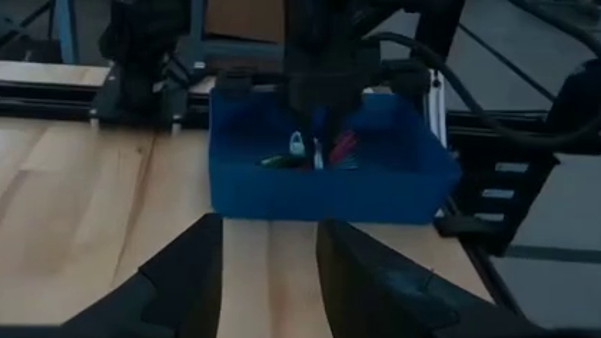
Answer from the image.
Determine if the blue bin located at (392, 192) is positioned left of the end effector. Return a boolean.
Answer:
False
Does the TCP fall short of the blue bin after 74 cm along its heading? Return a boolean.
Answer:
False
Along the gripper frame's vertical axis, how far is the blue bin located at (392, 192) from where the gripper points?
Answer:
13.1 cm down
